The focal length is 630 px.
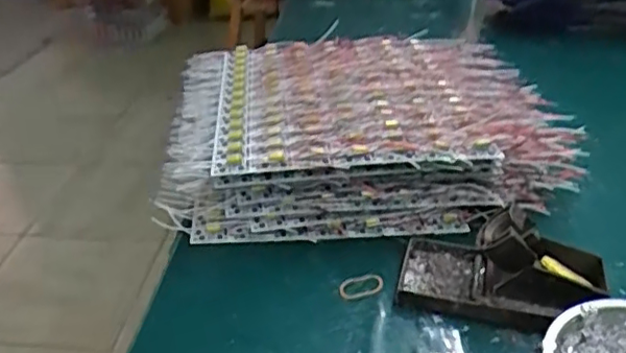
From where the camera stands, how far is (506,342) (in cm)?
43.4

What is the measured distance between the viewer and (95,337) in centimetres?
146.4

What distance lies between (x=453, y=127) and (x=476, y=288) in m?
0.140

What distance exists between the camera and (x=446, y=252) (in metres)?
0.505

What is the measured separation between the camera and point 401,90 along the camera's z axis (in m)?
0.587

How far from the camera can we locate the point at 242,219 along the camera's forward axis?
1.738 feet

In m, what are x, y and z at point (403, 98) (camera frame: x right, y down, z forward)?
(0.083, -0.071, 0.577)

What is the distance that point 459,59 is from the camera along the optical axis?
64.0 centimetres

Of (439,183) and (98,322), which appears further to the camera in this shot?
(98,322)

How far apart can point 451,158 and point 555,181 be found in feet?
0.383

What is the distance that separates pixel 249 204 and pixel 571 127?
283 millimetres

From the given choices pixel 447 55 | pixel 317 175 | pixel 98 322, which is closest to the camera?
pixel 317 175

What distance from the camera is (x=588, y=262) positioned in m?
0.462

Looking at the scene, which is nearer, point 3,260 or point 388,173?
point 388,173

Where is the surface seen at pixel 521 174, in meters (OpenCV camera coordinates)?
(0.179, -0.001, 0.539)

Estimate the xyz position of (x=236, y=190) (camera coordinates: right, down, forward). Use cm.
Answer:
(-6.4, 1.2, 52.1)

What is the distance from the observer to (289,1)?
2.990 feet

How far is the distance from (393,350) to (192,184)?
222 millimetres

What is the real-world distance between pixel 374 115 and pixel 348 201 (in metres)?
0.079

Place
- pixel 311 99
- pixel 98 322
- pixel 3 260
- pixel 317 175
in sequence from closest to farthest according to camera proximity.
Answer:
pixel 317 175 < pixel 311 99 < pixel 98 322 < pixel 3 260

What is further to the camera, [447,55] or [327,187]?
[447,55]

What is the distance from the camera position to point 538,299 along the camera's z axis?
0.442 metres

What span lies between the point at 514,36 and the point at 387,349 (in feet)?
2.177
